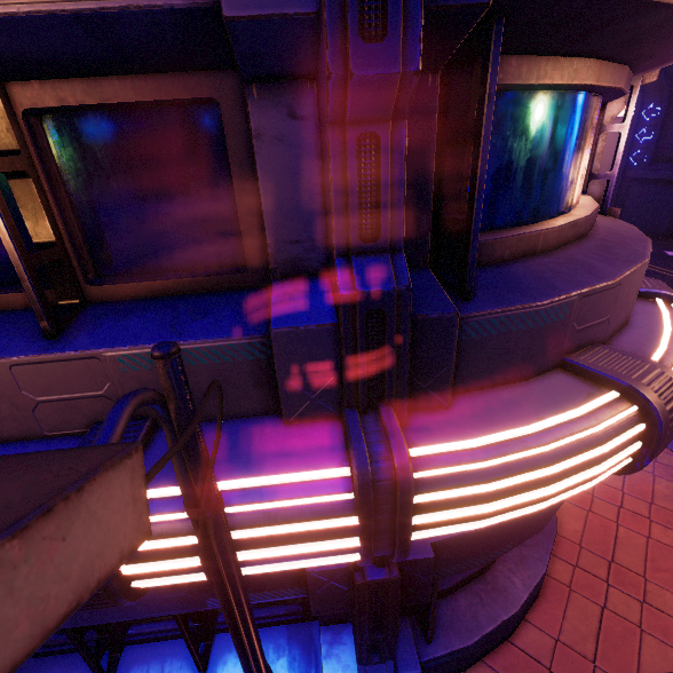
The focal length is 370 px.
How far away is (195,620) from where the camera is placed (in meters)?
4.53

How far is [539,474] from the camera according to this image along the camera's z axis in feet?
7.47

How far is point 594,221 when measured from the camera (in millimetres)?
4037

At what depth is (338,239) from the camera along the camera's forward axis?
205cm

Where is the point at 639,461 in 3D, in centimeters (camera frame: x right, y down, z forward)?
(222, 92, 273)

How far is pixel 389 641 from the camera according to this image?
13.2 ft

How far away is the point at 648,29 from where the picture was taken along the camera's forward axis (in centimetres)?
238

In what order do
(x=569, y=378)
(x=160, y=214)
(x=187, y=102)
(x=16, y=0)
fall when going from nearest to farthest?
(x=16, y=0)
(x=187, y=102)
(x=160, y=214)
(x=569, y=378)

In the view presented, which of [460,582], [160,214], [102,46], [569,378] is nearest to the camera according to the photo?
[102,46]

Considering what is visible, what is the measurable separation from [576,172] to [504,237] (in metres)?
1.35

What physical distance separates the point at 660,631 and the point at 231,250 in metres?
7.74

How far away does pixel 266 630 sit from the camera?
191 inches

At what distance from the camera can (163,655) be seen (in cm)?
468

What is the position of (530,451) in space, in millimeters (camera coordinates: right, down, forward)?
(1200, 713, 2296)

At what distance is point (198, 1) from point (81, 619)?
200 inches

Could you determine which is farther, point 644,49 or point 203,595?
point 203,595

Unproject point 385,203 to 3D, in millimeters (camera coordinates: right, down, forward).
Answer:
(259, -716, 1970)

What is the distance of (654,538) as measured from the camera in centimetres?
655

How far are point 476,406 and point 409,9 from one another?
2297 mm

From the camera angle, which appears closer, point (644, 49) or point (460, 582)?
point (644, 49)

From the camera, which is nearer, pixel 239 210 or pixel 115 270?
pixel 239 210

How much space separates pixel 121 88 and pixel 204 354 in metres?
1.69

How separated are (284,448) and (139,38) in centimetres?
241
